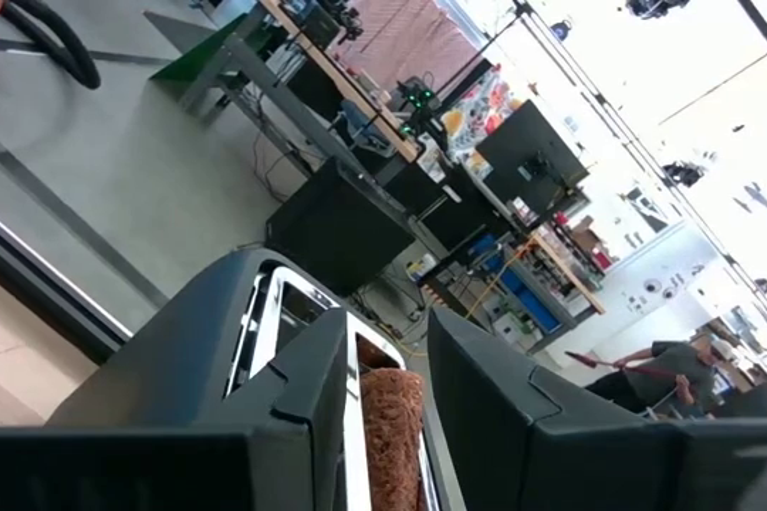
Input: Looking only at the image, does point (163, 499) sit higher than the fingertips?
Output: No.
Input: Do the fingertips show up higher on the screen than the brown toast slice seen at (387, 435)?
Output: Yes.
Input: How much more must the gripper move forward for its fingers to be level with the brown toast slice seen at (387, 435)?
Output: Roughly 6.0 cm.
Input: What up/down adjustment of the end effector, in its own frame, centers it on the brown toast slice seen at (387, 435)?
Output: Looks like 8.4 cm down.
